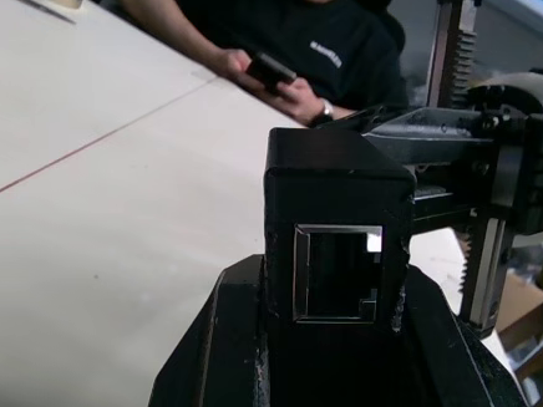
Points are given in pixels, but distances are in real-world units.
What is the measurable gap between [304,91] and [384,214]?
0.833m

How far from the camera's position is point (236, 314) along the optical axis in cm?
7.3

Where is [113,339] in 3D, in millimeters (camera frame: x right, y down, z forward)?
(-72, 63, 222)

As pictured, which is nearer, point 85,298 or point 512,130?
point 512,130

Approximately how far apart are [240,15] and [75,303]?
2.895ft

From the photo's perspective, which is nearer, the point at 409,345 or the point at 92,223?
the point at 409,345

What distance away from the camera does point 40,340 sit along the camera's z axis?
20.1 cm

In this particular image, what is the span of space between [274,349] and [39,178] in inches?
10.72

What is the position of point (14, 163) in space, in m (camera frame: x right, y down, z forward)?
(-0.157, -0.024, 0.299)

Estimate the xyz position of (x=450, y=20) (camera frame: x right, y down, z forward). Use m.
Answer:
(0.057, -0.058, 0.158)

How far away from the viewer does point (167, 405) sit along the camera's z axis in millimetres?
61

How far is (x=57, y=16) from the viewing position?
0.581m

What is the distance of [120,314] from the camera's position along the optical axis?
0.237 meters

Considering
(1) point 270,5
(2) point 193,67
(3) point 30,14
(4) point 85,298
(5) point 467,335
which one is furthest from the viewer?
(1) point 270,5

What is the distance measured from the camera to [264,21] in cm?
101.3

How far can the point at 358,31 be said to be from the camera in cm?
110.8

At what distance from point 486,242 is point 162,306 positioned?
0.171 meters

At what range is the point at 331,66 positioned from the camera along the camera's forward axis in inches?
41.44

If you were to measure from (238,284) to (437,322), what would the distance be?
3.2 centimetres

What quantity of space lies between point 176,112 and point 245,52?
450 mm

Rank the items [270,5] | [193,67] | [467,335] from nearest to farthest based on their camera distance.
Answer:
[467,335]
[193,67]
[270,5]

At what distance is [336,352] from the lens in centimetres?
7.1

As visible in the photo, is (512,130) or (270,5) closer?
(512,130)
